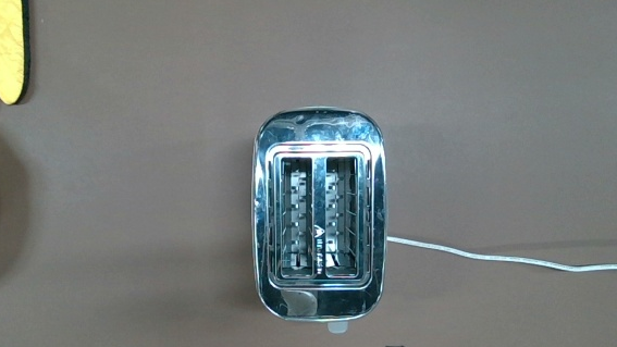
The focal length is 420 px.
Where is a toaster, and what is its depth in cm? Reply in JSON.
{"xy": [319, 214], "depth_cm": 48.9}
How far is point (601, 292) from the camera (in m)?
0.662
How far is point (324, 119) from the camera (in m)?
0.478
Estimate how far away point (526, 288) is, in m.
0.665
